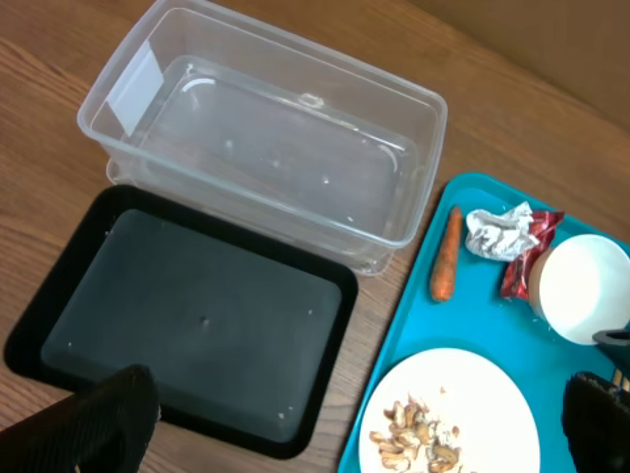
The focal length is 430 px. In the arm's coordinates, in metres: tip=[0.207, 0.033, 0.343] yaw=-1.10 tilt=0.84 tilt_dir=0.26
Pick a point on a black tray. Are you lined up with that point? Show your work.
Black tray: at (179, 294)
Where the gripper would land if lowered straight down: (276, 394)
Error right in the picture: about -0.104 m
Error up in the picture: about 0.092 m
Picture right, in the arm's axes = (cos(yaw), sin(yaw)) = (cos(-1.10), sin(-1.10)) = (0.454, -0.891)
Picture up, in the arm's axes = (-sin(yaw), cos(yaw)) = (0.891, 0.454)
Move = error right * picture right + error up * picture up = -0.104 * (0.454, -0.891) + 0.092 * (0.891, 0.454) = (0.035, 0.134) m
Target = tip + move = (0.207, 0.033) + (0.035, 0.134) = (0.242, 0.167) m
Distance to move = sqrt(0.035^2 + 0.134^2) = 0.138 m
Lined up (within 0.02 m)? 0.138 >= 0.02, so no
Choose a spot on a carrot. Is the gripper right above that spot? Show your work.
Carrot: at (449, 247)
Where the gripper would land if lowered straight down: (276, 394)
Error right in the picture: about 0.181 m
Error up in the picture: about 0.162 m
Picture right, in the arm's axes = (cos(yaw), sin(yaw)) = (cos(-1.10), sin(-1.10)) = (0.454, -0.891)
Picture up, in the arm's axes = (-sin(yaw), cos(yaw)) = (0.891, 0.454)
Move = error right * picture right + error up * picture up = 0.181 * (0.454, -0.891) + 0.162 * (0.891, 0.454) = (0.227, -0.088) m
Target = tip + move = (0.207, 0.033) + (0.227, -0.088) = (0.434, -0.055) m
Distance to move = sqrt(0.227^2 + (-0.088)^2) = 0.243 m
Lined up (within 0.02 m)? 0.243 >= 0.02, so no
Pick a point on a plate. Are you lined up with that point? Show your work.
Plate: at (467, 392)
Where the gripper would land if lowered straight down: (276, 394)
Error right in the picture: about 0.199 m
Error up in the picture: about 0.005 m
Picture right, in the arm's axes = (cos(yaw), sin(yaw)) = (cos(-1.10), sin(-1.10)) = (0.454, -0.891)
Picture up, in the arm's axes = (-sin(yaw), cos(yaw)) = (0.891, 0.454)
Move = error right * picture right + error up * picture up = 0.199 * (0.454, -0.891) + 0.005 * (0.891, 0.454) = (0.095, -0.175) m
Target = tip + move = (0.207, 0.033) + (0.095, -0.175) = (0.302, -0.142) m
Distance to move = sqrt(0.095^2 + (-0.175)^2) = 0.199 m
Lined up (within 0.02 m)? 0.199 >= 0.02, so no
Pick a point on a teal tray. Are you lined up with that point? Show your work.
Teal tray: at (490, 326)
Where the gripper would land if lowered straight down: (276, 394)
Error right in the picture: about 0.235 m
Error up in the picture: about 0.078 m
Picture right, in the arm's axes = (cos(yaw), sin(yaw)) = (cos(-1.10), sin(-1.10)) = (0.454, -0.891)
Picture up, in the arm's axes = (-sin(yaw), cos(yaw)) = (0.891, 0.454)
Move = error right * picture right + error up * picture up = 0.235 * (0.454, -0.891) + 0.078 * (0.891, 0.454) = (0.176, -0.174) m
Target = tip + move = (0.207, 0.033) + (0.176, -0.174) = (0.383, -0.141) m
Distance to move = sqrt(0.176^2 + (-0.174)^2) = 0.247 m
Lined up (within 0.02 m)? 0.247 >= 0.02, so no
